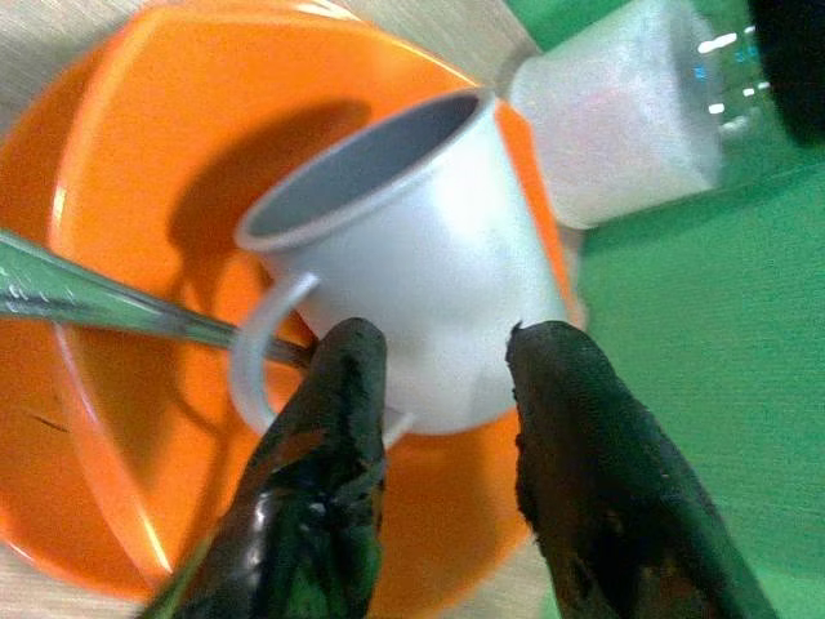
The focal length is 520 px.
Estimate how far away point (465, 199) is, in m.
0.127
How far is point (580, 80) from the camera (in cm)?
27.1
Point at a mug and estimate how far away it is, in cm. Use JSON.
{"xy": [414, 277], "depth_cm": 12.8}
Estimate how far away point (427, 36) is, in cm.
27.7
